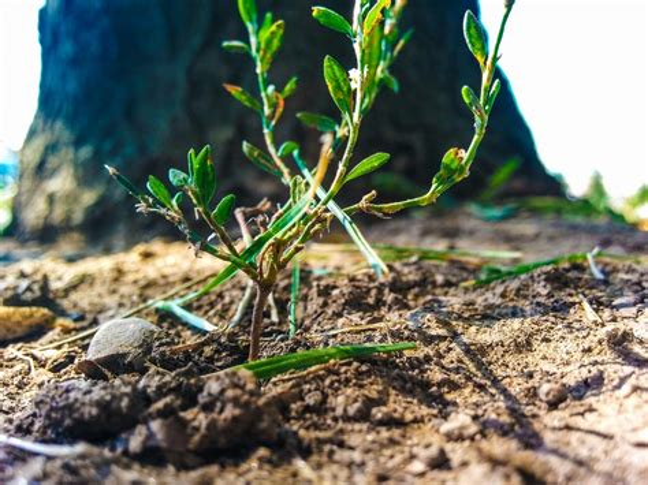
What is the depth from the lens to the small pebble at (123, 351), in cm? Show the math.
Edges: (77, 369), (159, 328)
True span across the view ≈ 2.2 cm
Span in pixels = √((159 − 77)² + (369 − 328)²) = 92 px
Focal length ≈ 730 px
Depth = focal length × true span / span in pixels = 730 × 2.2 / 92 = 17.5 cm
